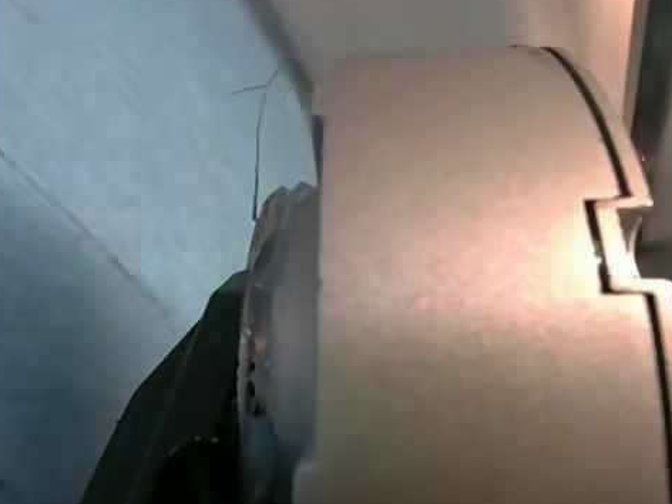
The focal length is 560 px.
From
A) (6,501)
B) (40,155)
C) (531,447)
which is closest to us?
(531,447)

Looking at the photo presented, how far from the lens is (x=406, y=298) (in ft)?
0.191

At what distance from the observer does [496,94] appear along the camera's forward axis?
0.223ft

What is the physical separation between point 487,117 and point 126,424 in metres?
0.057

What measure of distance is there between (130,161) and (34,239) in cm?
5.8

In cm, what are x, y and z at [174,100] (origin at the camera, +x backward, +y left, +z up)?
(-22.8, 6.6, 6.2)

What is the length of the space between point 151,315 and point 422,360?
11.3 centimetres

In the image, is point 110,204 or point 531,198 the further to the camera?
point 110,204

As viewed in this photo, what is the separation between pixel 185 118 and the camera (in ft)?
0.772

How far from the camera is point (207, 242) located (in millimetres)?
207

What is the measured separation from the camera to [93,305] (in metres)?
0.130

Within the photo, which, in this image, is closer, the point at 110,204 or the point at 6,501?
the point at 6,501

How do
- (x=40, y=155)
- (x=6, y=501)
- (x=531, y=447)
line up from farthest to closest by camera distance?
(x=40, y=155), (x=6, y=501), (x=531, y=447)

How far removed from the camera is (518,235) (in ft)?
0.195

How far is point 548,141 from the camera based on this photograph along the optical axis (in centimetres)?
6.4

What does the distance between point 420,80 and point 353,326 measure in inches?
1.31

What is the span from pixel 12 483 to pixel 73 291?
1.73 inches

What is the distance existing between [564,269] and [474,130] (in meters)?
0.020

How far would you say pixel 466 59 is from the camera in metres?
0.072

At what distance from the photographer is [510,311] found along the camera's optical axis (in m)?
0.057

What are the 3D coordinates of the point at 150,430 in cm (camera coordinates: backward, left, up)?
(-6.6, 2.1, -2.1)

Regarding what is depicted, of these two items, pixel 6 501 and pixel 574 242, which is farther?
pixel 6 501

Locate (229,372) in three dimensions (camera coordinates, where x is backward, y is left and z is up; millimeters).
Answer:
(-70, 13, -15)
